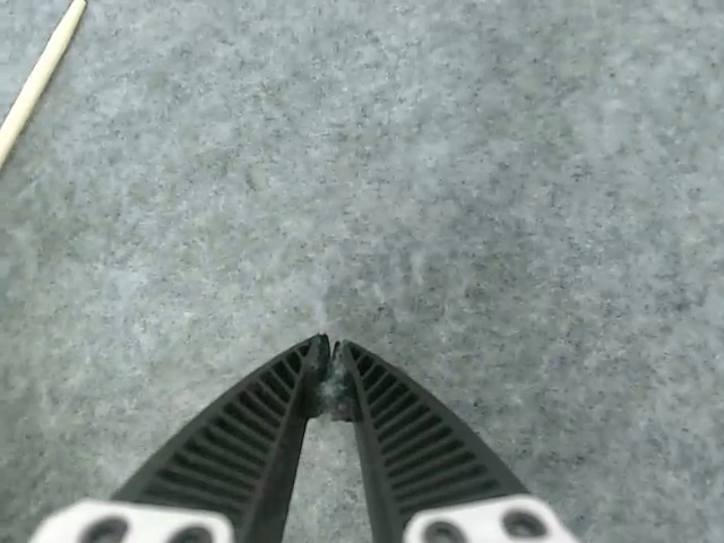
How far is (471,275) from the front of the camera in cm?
16.3

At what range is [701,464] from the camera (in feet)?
0.473

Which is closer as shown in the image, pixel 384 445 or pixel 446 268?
pixel 384 445

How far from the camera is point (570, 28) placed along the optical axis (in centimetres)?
17.5

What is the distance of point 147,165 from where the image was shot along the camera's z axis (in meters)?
0.185

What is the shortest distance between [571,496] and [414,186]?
105mm

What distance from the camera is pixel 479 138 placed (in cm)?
17.1

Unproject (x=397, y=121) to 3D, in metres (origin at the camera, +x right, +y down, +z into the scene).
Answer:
(0.009, -0.052, 0.176)

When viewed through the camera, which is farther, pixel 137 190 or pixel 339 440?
pixel 137 190

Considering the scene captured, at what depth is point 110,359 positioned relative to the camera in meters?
0.171

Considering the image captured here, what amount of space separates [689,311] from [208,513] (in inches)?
5.65

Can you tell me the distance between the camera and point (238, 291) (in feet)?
0.560

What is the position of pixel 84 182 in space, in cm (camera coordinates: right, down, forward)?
(-10.5, -3.3, 18.7)

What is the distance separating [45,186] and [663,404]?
0.220 metres

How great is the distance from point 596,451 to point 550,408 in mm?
17

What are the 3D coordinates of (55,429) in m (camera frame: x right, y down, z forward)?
(-0.105, 0.052, 0.169)

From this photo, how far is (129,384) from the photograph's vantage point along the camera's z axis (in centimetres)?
16.9

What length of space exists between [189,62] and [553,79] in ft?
0.431

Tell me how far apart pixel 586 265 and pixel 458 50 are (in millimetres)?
86

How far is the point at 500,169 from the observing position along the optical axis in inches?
6.62

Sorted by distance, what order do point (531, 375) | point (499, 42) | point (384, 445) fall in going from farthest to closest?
point (499, 42)
point (531, 375)
point (384, 445)

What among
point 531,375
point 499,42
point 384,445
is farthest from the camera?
point 499,42
